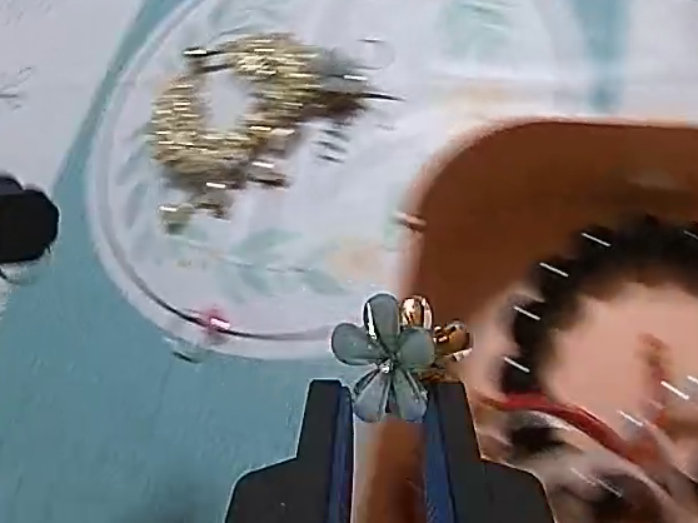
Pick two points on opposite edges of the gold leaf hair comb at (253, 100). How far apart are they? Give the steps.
Physical span ≈ 8.3 cm
Opposite edges: (164, 181), (315, 46)
Span in the image = sqrt((315 - 164)^2 + (181 - 46)^2) = 203 px
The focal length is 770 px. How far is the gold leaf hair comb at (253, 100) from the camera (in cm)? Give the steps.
Distance = focal length * physical span / span in the image = 770 * 8.3 / 203 = 31.5 cm
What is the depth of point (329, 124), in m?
0.29
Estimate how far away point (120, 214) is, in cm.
30.3
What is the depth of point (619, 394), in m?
0.21
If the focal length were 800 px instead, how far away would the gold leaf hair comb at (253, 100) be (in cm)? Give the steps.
Distance = focal length * physical span / span in the image = 800 * 8.3 / 203 = 32.7 cm
